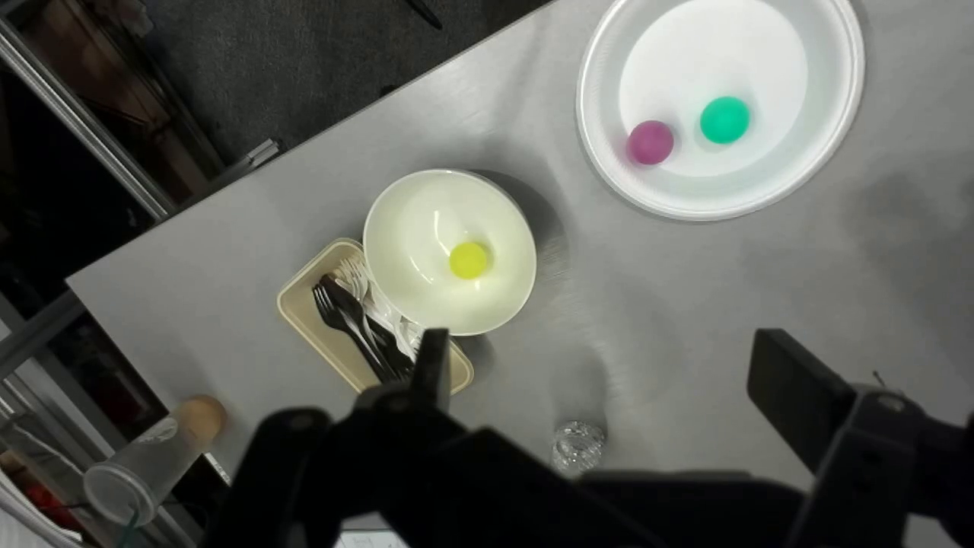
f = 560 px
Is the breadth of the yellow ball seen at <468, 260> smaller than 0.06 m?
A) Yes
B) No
A
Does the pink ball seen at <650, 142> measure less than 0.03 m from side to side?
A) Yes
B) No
B
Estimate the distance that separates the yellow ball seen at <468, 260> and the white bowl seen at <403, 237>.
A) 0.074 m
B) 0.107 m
A
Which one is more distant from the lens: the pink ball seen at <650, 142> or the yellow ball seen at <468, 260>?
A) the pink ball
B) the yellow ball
B
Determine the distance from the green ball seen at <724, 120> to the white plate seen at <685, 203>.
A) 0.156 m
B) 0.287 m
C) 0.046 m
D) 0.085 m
D
